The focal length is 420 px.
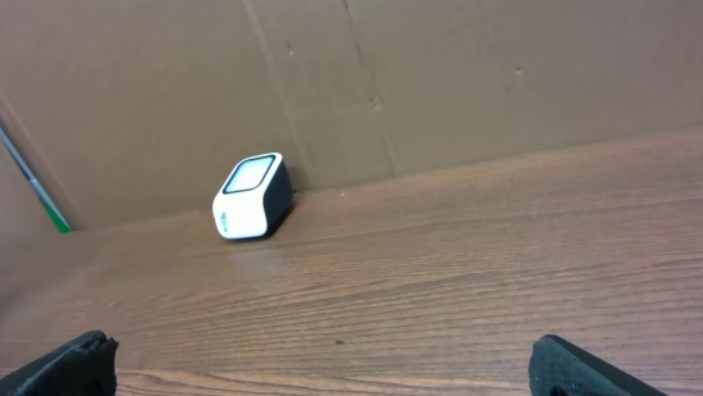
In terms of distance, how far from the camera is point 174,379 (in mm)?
381

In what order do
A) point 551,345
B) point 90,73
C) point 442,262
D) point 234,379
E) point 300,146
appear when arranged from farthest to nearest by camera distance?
point 90,73
point 300,146
point 442,262
point 234,379
point 551,345

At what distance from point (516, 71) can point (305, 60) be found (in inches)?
11.40

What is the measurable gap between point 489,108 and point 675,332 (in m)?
0.358

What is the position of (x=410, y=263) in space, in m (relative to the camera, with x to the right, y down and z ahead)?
(0.061, 0.068, 0.436)

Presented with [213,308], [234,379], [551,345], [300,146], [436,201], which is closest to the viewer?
[551,345]

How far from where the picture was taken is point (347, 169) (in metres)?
0.674

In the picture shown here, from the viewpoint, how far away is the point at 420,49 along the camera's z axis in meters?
0.558

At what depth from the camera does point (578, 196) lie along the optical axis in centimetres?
45.4

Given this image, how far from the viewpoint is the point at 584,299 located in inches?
12.88

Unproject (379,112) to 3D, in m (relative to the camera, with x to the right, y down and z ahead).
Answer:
(0.041, -0.126, 0.614)

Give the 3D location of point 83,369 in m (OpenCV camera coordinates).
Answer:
(-0.051, 0.033, 0.076)

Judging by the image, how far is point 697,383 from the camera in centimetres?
24.7

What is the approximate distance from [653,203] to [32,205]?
1228 mm

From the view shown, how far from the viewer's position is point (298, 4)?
0.573 m

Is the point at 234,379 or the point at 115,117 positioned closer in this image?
the point at 234,379

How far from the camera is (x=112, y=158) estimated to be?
2.724 feet

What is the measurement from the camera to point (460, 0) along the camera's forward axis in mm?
518

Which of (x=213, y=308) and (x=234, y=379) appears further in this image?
(x=213, y=308)

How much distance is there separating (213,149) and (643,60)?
639 mm

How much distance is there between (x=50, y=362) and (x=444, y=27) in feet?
1.825

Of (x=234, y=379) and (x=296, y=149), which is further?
(x=296, y=149)

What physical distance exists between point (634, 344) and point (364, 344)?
0.633 feet
